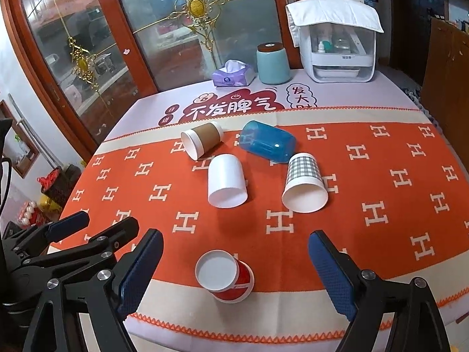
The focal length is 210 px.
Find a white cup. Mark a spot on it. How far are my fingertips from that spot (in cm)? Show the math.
Where the fingertips would meet: pixel (236, 235), depth ≈ 12.9 cm
White cup: pixel (227, 190), depth ≈ 34.3 cm
Ahead = object depth - fingertip depth = 34.3 - 12.9 = 21.4 cm
Right of the fingertips ≈ -1.3 cm
Down from the fingertips ≈ -1.7 cm
Distance = √(ahead² + right² + down²) = √(21.4² + (-1.3)² + (-1.7)²) = 21.5 cm
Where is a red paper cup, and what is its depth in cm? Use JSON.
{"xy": [222, 274], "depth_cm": 23.0}
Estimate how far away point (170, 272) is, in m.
0.320
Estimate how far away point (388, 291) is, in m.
0.060
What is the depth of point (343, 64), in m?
0.529
